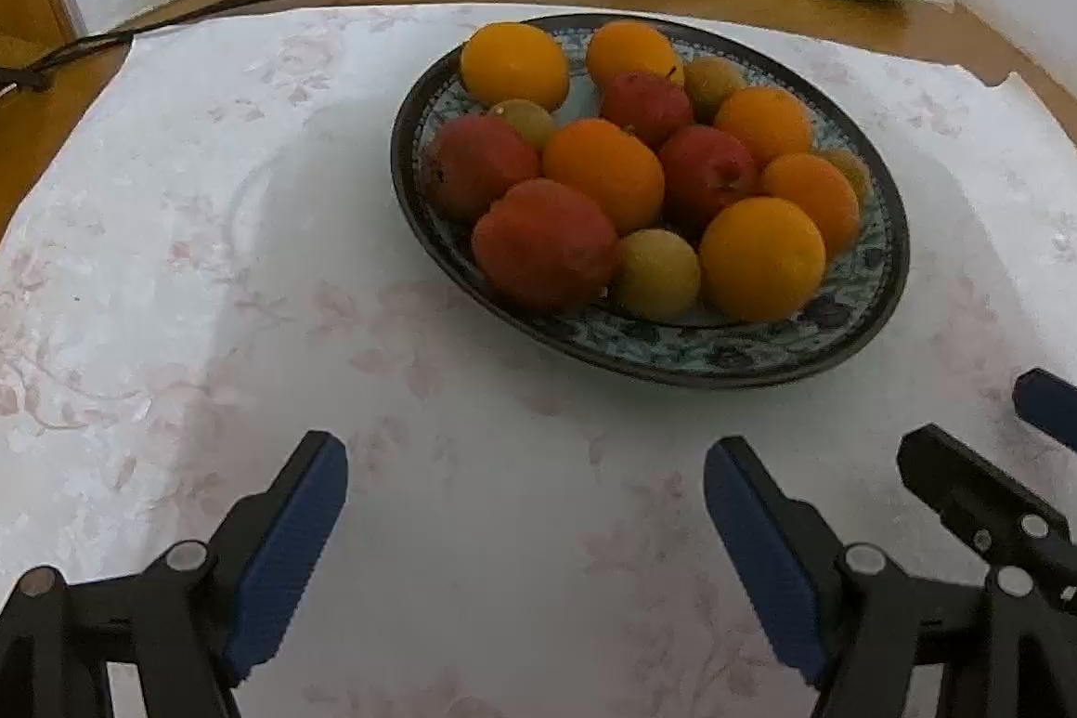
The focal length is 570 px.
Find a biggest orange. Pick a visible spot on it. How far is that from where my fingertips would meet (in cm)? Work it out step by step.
Where the fingertips would meet: pixel (522, 437), depth ≈ 13.1 cm
Biggest orange: pixel (590, 156), depth ≈ 14.7 cm
Ahead = object depth − fingertip depth = 14.7 − 13.1 = 1.6 cm
Right of the fingertips ≈ 1.8 cm
Down from the fingertips ≈ -7.0 cm
Straight-line distance = √(ahead² + right² + down²) = √(1.6² + 1.8² + (-7.0)²) = 7.4 cm
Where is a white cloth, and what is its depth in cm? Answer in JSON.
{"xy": [523, 655], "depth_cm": 10.3}
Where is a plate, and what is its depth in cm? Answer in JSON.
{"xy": [858, 294], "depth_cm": 15.0}
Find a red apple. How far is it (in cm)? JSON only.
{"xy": [708, 168], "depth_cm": 15.3}
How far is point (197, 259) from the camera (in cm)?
15.9
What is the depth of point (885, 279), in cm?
14.9
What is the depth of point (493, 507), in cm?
12.3
